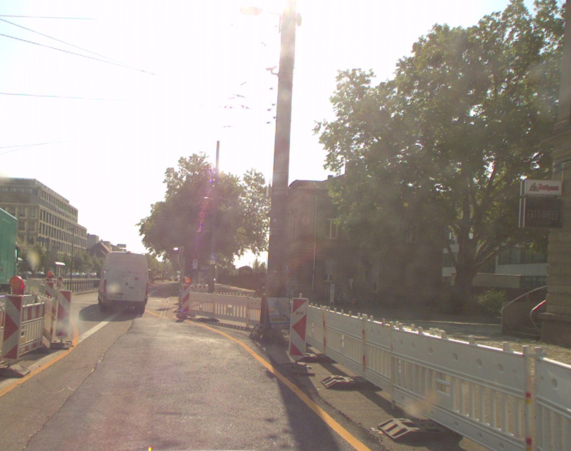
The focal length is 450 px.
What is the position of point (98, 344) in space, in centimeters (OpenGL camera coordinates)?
(-446, -276, -975)

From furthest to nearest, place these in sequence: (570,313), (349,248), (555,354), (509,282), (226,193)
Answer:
(226,193), (509,282), (349,248), (570,313), (555,354)

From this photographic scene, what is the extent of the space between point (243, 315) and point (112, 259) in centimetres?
626

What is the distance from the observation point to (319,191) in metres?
41.7

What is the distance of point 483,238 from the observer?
124 ft

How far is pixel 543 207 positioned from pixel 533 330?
393 centimetres

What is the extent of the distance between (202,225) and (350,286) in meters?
21.7

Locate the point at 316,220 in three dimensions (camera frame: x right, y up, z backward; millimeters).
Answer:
(2318, 327, -41863)

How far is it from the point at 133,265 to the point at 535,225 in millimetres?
13538

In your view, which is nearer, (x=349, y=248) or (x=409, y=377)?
(x=409, y=377)

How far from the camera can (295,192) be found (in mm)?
42777

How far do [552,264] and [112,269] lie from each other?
14755 mm

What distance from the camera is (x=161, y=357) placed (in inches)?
325

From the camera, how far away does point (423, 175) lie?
33369 millimetres

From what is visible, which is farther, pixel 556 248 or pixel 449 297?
pixel 449 297

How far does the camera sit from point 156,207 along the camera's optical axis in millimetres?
65423

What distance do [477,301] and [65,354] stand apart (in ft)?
110

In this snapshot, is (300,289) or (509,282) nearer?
(300,289)

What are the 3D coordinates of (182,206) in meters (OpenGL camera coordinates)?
(-12.91, 2.35, -53.94)

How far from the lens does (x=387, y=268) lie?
42624 millimetres

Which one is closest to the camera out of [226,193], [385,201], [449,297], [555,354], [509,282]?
[555,354]

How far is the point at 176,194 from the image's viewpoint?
56989mm

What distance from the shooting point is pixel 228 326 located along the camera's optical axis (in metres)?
15.3
